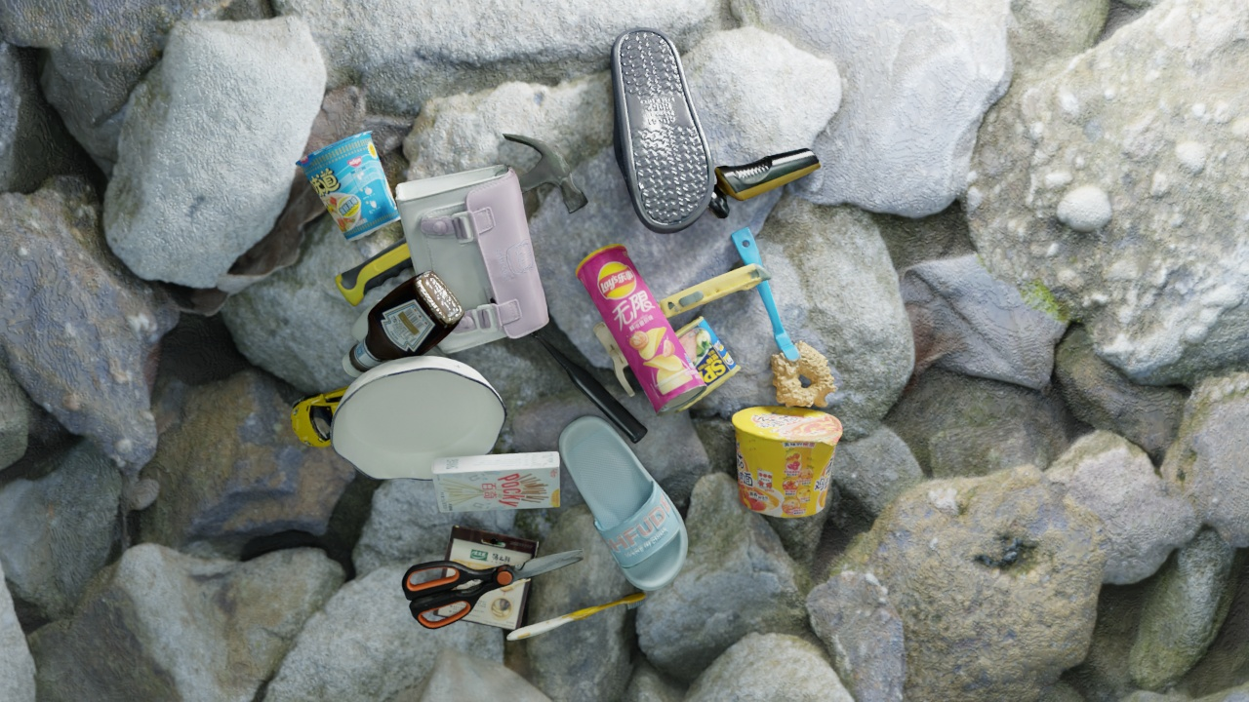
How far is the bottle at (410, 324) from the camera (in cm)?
105.5
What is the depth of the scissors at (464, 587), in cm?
112.2
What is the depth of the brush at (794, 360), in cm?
115.5
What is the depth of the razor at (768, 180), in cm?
113.5
